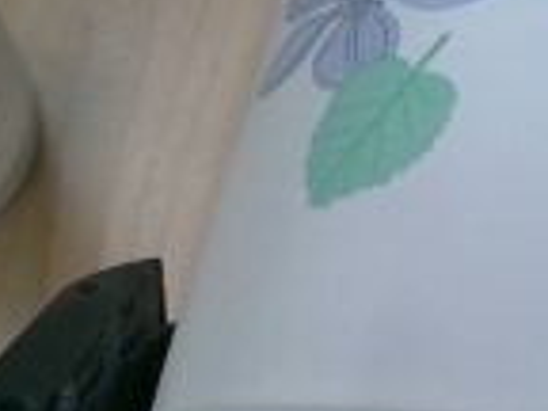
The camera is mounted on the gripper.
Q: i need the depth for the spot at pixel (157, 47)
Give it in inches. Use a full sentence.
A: The spot at pixel (157, 47) lies at roughly 8.7 in from the camera.
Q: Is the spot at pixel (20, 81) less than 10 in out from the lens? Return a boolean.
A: True
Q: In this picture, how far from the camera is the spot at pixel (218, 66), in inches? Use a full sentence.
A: In camera coordinates, the spot at pixel (218, 66) has a depth of 8.7 in.
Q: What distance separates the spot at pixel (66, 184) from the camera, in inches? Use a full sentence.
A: Measured from the camera, the spot at pixel (66, 184) is 8.2 in away.
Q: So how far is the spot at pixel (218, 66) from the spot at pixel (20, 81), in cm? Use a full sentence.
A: In the real scene, the spot at pixel (218, 66) and the spot at pixel (20, 81) are separated by 4.8 cm, point to point.
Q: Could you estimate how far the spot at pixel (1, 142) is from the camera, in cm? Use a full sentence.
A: The distance from the camera to the spot at pixel (1, 142) is 19.4 cm.
